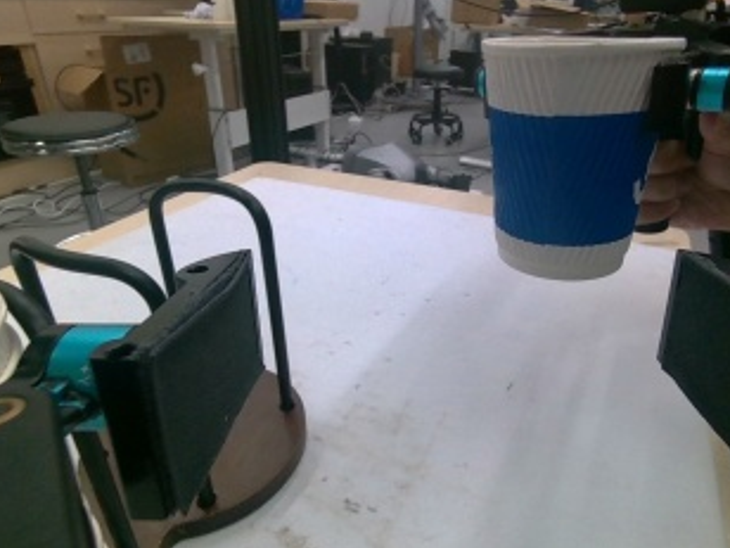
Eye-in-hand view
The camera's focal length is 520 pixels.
Input: I need to know which of the surface at column 245, row 81 and the surface at column 508, row 145 is farther from the camera.
Output: The surface at column 245, row 81 lies farther out.
Input: I need to know: is the surface at column 581, row 368 over 30 inches from the camera? Answer yes or no.
Output: No
Input: For this image, determine the depth of the surface at column 133, row 255.
Output: The depth is 18.9 inches.
